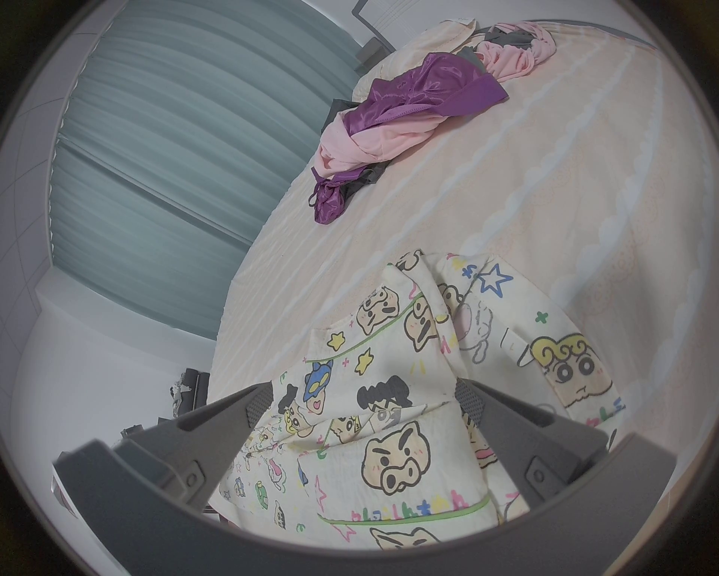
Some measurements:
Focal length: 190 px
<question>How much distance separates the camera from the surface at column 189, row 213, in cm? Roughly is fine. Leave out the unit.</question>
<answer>118</answer>
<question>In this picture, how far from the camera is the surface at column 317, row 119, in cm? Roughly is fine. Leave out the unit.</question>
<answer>107</answer>
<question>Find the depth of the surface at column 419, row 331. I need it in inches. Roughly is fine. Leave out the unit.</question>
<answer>5</answer>
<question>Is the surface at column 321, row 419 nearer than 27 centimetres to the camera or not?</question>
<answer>yes</answer>
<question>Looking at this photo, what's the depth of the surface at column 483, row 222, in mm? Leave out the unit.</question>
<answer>142</answer>
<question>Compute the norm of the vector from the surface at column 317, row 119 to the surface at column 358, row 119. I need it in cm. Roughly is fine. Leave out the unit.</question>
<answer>126</answer>
